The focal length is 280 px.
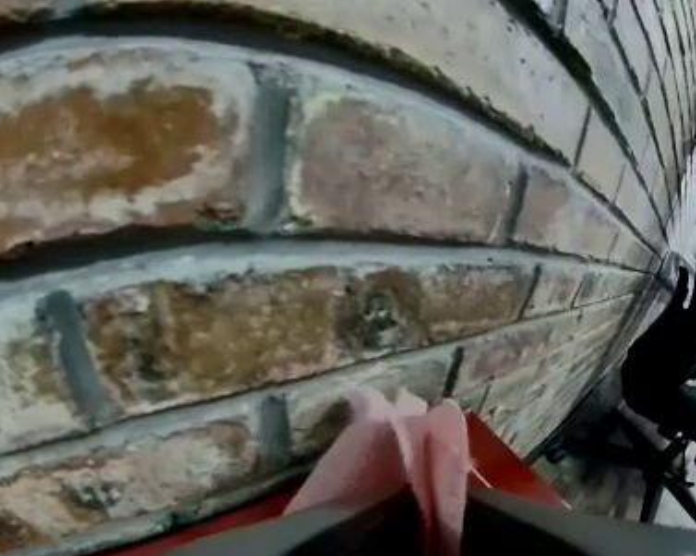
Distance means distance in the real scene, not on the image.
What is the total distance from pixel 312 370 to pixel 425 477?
65 millimetres

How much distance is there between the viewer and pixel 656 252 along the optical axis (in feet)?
1.549

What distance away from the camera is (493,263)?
147 mm

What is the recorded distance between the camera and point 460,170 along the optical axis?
114 mm

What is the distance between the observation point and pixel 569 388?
1.502 ft

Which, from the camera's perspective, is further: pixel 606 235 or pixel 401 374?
pixel 606 235

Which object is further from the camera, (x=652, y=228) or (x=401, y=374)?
(x=652, y=228)

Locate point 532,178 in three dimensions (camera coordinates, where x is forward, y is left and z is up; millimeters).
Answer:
(136, -99, 62)

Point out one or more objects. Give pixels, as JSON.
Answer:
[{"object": "cloth", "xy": [416, 455]}]

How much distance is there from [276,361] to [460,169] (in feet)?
0.355

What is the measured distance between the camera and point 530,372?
25.8 centimetres

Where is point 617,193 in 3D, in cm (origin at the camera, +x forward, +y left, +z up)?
(20.4, -25.7, 10.5)

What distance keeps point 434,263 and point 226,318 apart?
0.089m

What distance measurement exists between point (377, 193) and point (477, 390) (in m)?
0.186

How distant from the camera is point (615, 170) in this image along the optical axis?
186 millimetres

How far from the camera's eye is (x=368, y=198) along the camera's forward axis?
0.101 meters

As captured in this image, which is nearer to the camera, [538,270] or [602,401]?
[538,270]

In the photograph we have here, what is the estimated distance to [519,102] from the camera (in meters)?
0.113
